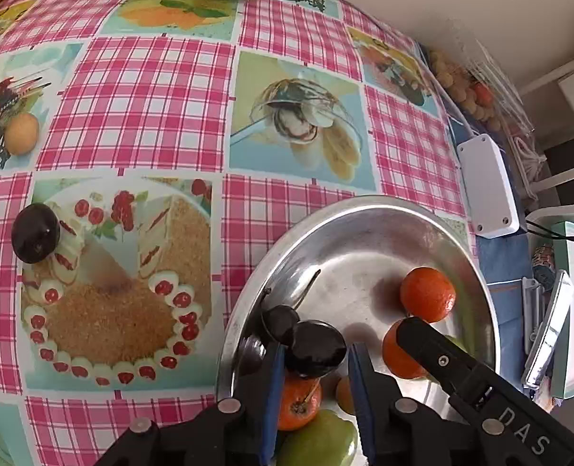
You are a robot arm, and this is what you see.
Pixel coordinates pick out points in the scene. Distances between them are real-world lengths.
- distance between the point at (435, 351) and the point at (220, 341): 4.3 inches
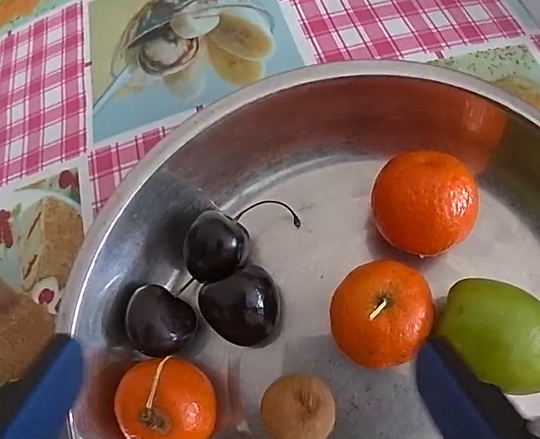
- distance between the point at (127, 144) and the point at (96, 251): 2.8 inches
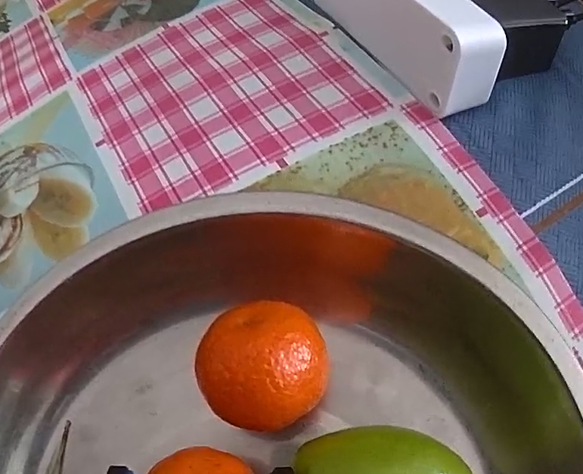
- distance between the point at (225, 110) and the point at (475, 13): 4.9 inches
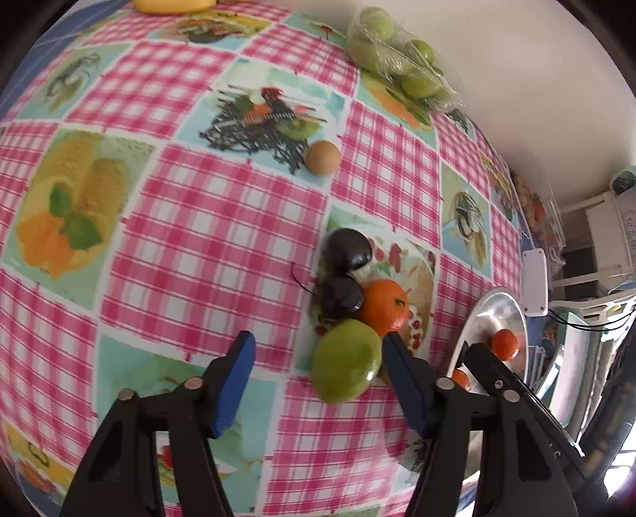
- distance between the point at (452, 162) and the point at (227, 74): 10.8 inches
